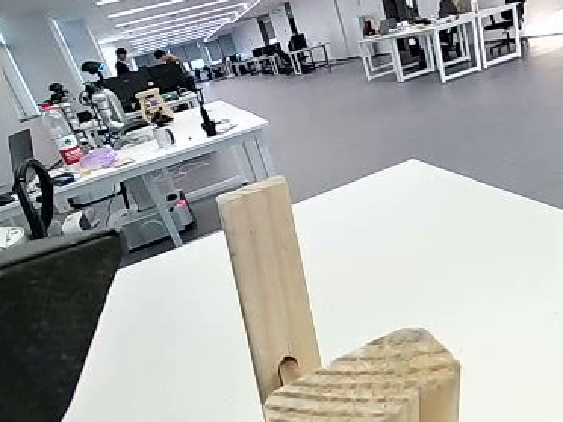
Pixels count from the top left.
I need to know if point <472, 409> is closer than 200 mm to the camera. No
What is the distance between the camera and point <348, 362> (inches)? That's 4.4 in.
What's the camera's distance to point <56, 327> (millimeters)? It's 82 mm away.
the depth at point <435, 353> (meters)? 0.122 m, roughly.
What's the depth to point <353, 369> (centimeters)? Roughly 10.5 cm from the viewpoint.
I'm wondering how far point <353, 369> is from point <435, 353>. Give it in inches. My estimate is 1.2 in.
